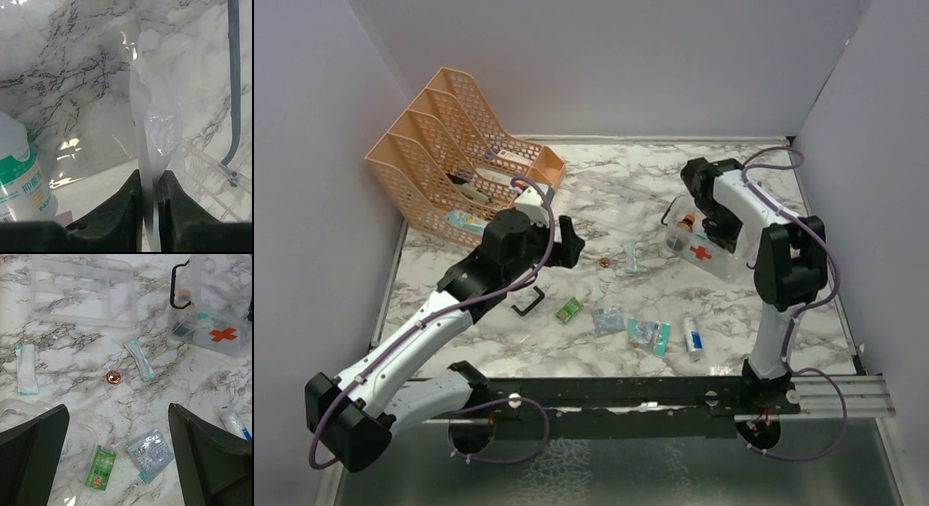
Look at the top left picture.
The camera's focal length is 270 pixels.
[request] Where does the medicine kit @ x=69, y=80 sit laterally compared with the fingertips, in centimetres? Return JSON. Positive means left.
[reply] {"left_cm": 5.9}
